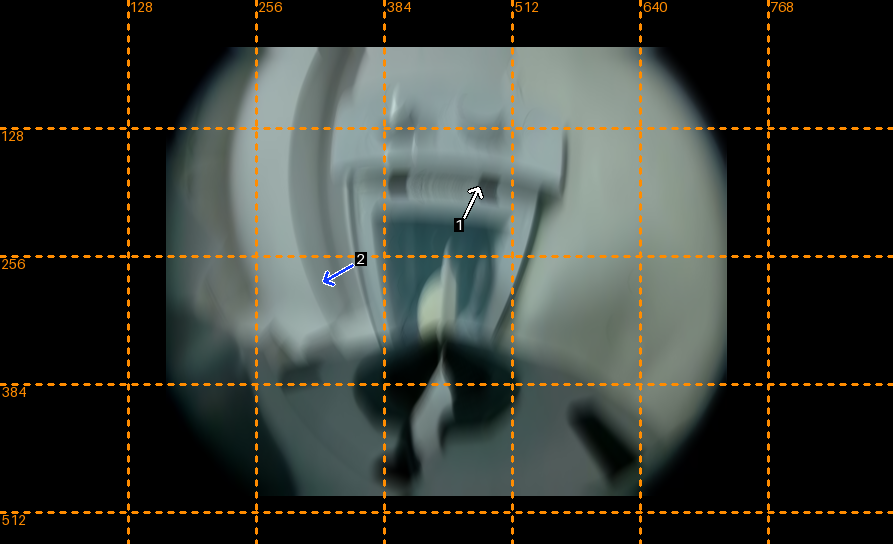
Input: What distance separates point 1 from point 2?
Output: Around 30.2 inches
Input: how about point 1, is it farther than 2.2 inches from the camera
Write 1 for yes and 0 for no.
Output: 1
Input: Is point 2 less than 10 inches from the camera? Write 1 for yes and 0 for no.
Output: 0
